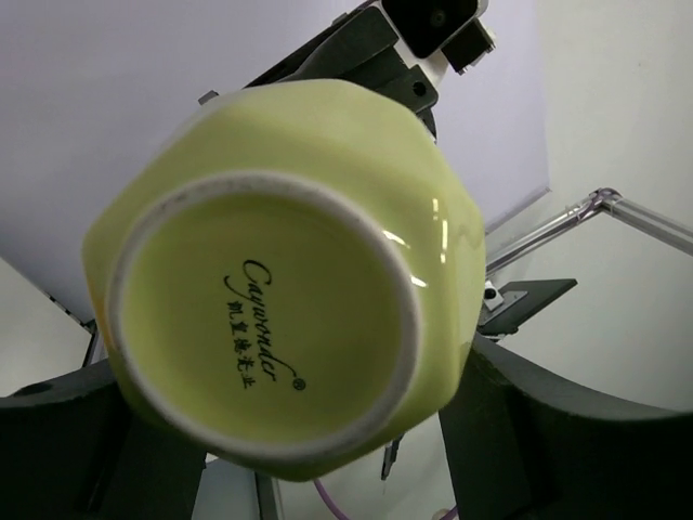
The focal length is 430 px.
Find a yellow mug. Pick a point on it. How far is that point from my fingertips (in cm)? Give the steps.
Where the fingertips would meet: pixel (328, 313), depth ~ 14.9 cm
Yellow mug: pixel (285, 273), depth ~ 6.7 cm
Ahead = object depth - fingertip depth = 6.7 - 14.9 = -8.2 cm
Right of the fingertips ~ -0.4 cm
Down from the fingertips ~ -1.6 cm
Total distance = sqrt(ahead**2 + right**2 + down**2) = sqrt((-8.2)**2 + (-0.4)**2 + (-1.6)**2) = 8.4 cm
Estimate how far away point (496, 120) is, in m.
0.77
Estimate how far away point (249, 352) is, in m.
0.07
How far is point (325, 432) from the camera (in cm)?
7.2
